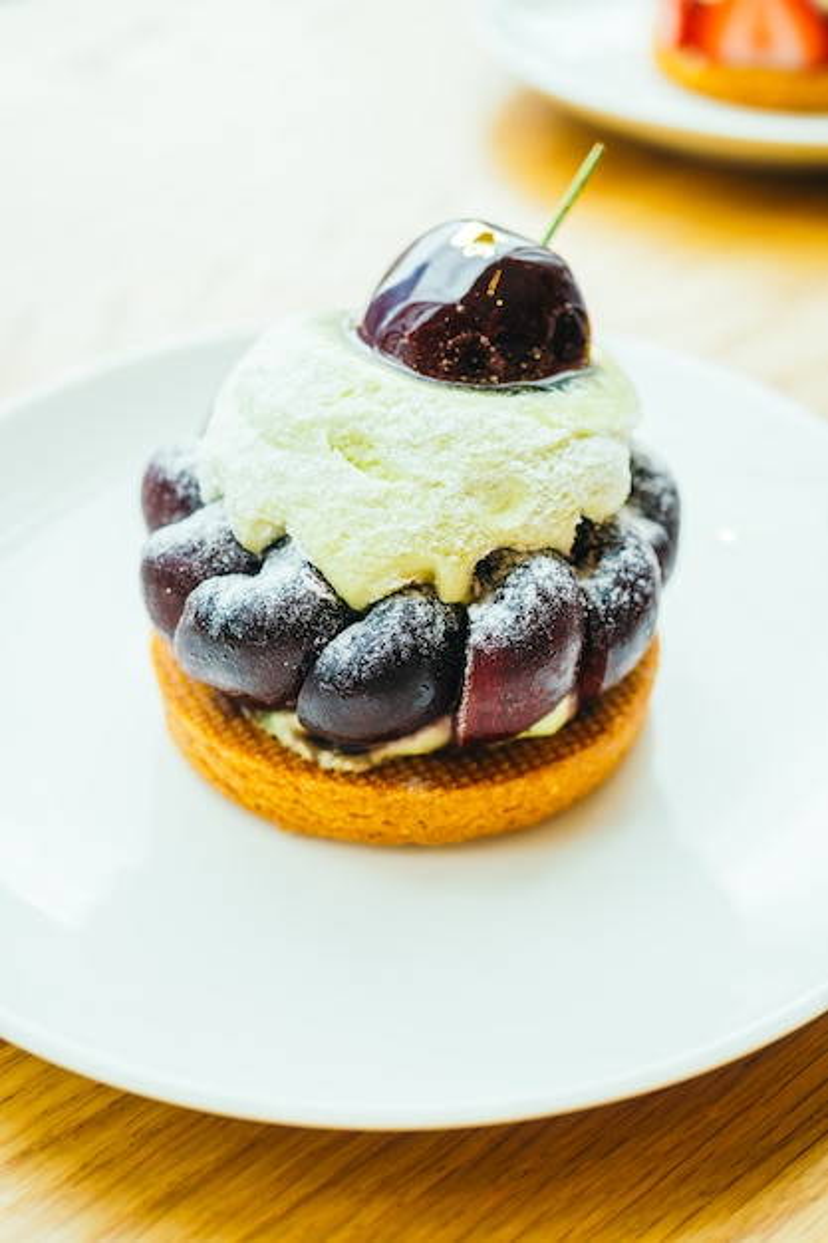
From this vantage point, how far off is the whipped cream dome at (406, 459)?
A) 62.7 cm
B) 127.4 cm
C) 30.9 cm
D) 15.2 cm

C

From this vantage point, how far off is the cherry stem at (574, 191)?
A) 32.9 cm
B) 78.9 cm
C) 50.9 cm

A

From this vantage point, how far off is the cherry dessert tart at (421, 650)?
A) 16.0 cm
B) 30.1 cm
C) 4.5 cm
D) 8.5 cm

B

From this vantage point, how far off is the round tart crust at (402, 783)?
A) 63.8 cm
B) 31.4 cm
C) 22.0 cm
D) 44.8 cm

B

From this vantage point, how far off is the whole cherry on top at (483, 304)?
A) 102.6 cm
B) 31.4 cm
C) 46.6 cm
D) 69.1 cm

B

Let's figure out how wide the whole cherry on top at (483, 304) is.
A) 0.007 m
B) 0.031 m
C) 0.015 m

B

